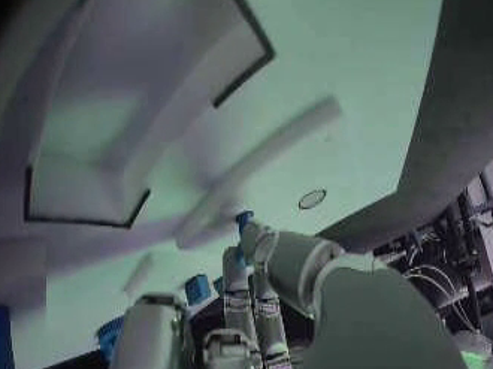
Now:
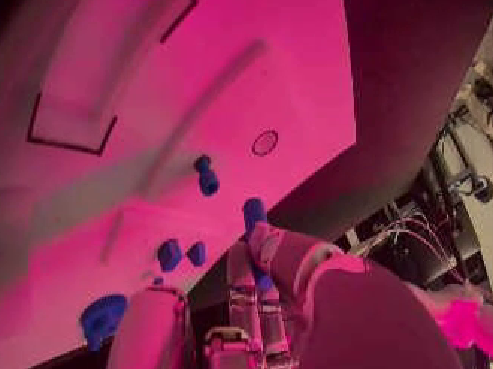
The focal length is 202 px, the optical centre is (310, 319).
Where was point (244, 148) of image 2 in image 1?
[290, 204]
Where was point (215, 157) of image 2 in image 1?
[258, 211]
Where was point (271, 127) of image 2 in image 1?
[322, 186]
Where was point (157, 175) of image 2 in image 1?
[192, 227]
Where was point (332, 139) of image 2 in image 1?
[375, 190]
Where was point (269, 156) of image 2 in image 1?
[313, 208]
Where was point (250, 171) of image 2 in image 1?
[289, 219]
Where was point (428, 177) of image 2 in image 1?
[451, 209]
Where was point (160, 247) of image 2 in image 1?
[188, 281]
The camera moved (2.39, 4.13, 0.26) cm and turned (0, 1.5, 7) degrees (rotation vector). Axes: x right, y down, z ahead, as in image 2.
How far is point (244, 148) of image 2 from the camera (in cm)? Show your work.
Match in image 1: (290, 204)
Lens distortion: too large to triangulate
Depth by eye ~ 12.7 cm
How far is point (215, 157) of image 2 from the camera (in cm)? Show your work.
Match in image 1: (258, 211)
Lens distortion: too large to triangulate
Depth by eye ~ 11.7 cm
